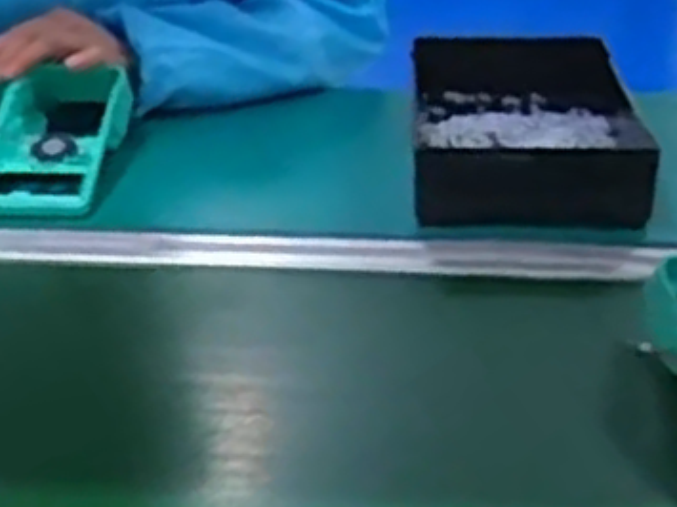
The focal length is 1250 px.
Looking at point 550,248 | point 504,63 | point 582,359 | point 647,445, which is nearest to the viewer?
point 647,445

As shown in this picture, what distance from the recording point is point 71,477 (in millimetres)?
884

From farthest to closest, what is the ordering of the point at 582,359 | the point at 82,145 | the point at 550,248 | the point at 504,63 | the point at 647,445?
1. the point at 504,63
2. the point at 82,145
3. the point at 550,248
4. the point at 582,359
5. the point at 647,445

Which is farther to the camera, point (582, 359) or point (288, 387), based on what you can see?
point (288, 387)

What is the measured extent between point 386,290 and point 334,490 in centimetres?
14.8

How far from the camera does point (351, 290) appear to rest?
803 mm

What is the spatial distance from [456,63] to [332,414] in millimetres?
351

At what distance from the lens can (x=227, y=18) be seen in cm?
105.6

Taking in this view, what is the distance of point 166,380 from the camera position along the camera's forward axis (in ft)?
2.796

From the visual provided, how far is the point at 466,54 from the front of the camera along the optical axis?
3.420 ft

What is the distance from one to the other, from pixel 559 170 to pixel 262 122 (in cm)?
34.2

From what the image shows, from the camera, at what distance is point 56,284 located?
83.5 cm

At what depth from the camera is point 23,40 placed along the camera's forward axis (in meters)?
0.988

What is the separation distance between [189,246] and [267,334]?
3.16 inches

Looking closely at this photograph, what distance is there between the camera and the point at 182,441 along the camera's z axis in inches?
33.98

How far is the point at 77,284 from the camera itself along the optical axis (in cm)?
83.4

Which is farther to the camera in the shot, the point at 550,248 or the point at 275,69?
the point at 275,69

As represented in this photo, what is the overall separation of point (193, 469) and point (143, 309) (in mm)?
121

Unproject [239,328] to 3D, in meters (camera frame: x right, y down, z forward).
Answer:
(-0.066, 0.050, 0.831)

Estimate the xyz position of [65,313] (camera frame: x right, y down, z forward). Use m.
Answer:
(-0.184, 0.041, 0.843)

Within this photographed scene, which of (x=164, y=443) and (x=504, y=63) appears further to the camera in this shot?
(x=504, y=63)

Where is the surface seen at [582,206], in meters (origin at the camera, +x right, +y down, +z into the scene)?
(0.162, -0.031, 0.834)

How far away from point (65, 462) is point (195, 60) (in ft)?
1.146
